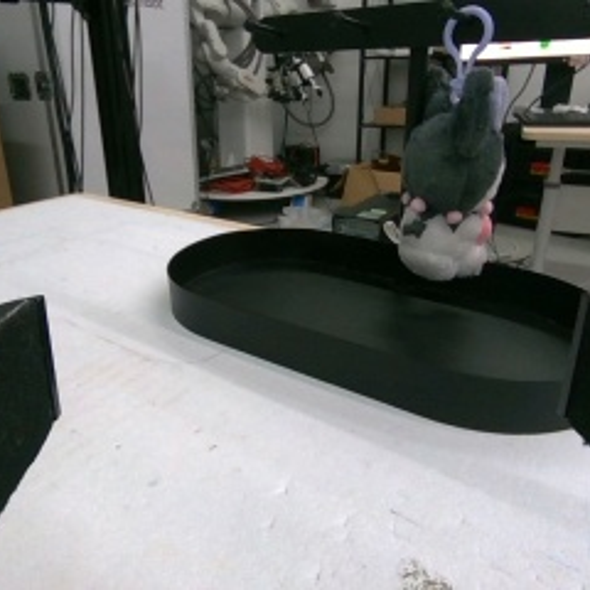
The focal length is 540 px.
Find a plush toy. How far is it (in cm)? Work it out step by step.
Position in the image: (456, 146)
Edge pixels: (428, 279), (470, 69)
Size in the image = √((470 − 428)² + (279 − 69)²) = 214 px
True size ≈ 12.7 cm
Distance = focal length × true size ÷ size in the image = 540 × 12.7 ÷ 214 = 32.0 cm
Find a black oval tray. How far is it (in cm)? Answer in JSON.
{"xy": [451, 350], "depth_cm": 32.2}
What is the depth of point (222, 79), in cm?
296.7
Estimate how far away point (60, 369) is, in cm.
31.5
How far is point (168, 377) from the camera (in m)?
0.304
